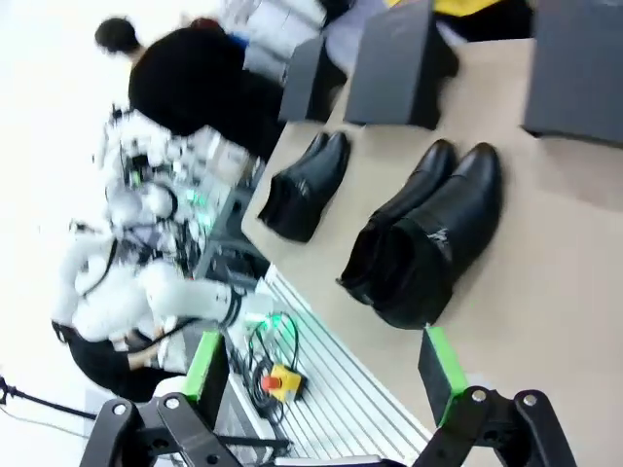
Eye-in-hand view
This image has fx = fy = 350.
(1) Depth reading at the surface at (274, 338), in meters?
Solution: 1.035
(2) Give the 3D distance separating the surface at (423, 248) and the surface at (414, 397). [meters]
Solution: 0.202
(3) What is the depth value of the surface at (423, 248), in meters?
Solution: 0.400
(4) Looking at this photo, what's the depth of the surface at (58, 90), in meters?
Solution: 3.217
